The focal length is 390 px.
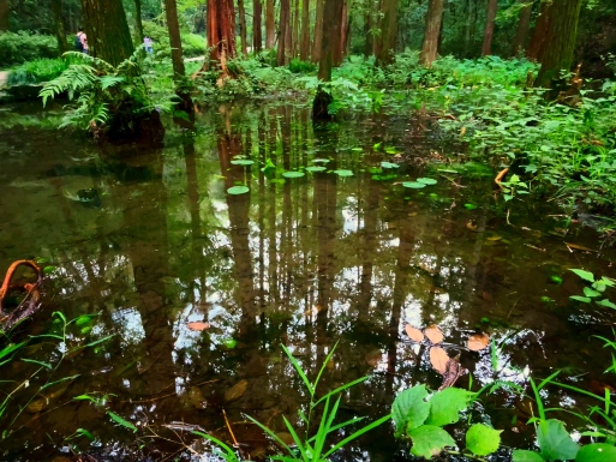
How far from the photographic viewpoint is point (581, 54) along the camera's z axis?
42.2ft

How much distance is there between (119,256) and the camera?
2341 mm

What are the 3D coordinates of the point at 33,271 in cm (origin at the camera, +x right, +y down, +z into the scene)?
(-159, 24, 219)

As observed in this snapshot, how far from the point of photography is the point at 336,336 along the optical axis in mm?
1720

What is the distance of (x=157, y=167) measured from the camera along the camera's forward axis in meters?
4.16

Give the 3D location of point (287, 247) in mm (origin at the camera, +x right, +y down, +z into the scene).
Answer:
(-135, 108, 2491)

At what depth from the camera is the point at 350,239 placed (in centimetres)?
259

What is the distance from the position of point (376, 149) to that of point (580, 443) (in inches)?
153

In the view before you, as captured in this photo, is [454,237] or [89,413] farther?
[454,237]

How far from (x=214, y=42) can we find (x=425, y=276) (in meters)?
9.44

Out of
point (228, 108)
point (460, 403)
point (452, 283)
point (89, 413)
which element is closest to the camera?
point (460, 403)

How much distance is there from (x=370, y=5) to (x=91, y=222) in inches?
692

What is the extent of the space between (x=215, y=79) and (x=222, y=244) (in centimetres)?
816

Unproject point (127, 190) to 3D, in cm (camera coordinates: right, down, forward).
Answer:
(-164, -37, 346)

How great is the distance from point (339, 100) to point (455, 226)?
5.85 metres

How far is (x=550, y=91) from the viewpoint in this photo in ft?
17.7

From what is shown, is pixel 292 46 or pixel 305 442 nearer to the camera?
pixel 305 442

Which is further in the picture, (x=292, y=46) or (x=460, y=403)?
(x=292, y=46)

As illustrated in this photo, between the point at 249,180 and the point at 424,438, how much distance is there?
9.80ft

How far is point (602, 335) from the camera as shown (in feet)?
5.60

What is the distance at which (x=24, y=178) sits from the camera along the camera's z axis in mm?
3693

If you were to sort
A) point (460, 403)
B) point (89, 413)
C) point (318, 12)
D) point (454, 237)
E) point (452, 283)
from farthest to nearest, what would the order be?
point (318, 12) → point (454, 237) → point (452, 283) → point (89, 413) → point (460, 403)

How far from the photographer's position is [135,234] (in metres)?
2.63
